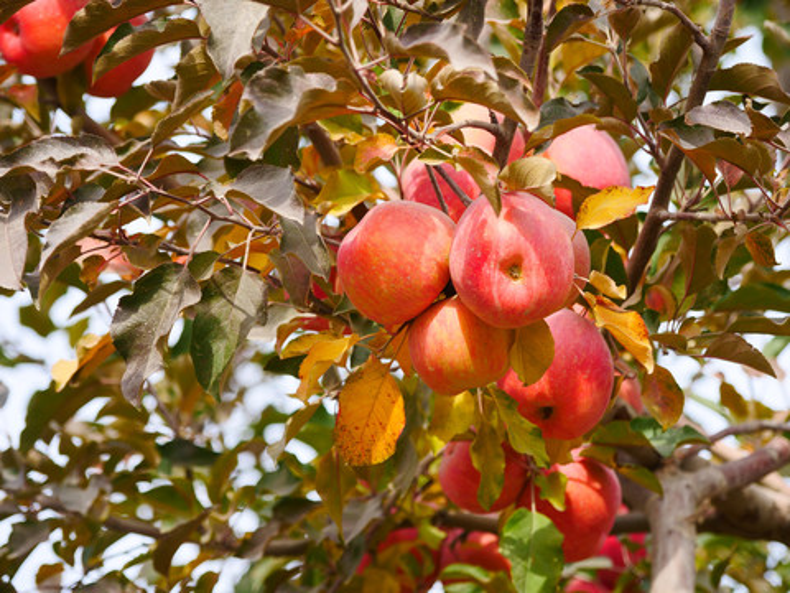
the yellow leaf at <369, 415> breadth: 0.040 m
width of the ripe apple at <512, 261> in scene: 0.072 m
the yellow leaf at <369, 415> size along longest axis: 0.063 m
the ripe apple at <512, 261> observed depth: 0.754 m
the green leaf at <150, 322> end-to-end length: 0.081 m
